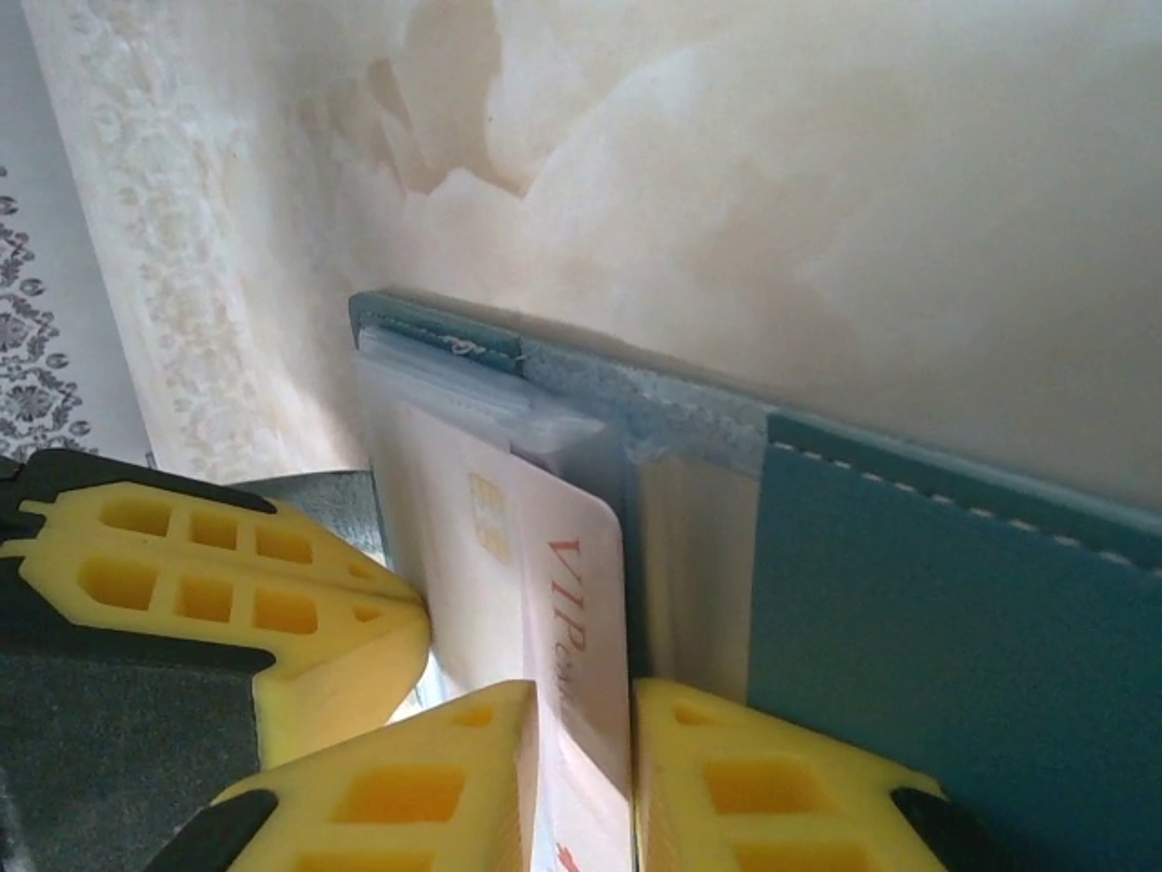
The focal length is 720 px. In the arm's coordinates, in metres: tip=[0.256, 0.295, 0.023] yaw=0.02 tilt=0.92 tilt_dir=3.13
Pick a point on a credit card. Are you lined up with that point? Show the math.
Credit card: pixel (578, 616)
Spot straight below the gripper: (586, 713)
Error right in the image: about -0.001 m
Error up in the image: about 0.015 m
Image right, in the arm's axes = (cos(yaw), sin(yaw)) = (cos(0.02), sin(0.02)) = (1.000, 0.020)
Image up, in the arm's axes = (-sin(yaw), cos(yaw)) = (-0.020, 1.000)
Move = error right * image right + error up * image up = -0.001 * (1.000, 0.020) + 0.015 * (-0.020, 1.000) = (-0.001, 0.015) m
Goal = tip + move = (0.256, 0.295) + (-0.001, 0.015) = (0.255, 0.310) m
Length of the move = sqrt((-0.001)^2 + 0.015^2) = 0.015 m
Lined up (within 0.02 m)? 0.015 < 0.02, so yes
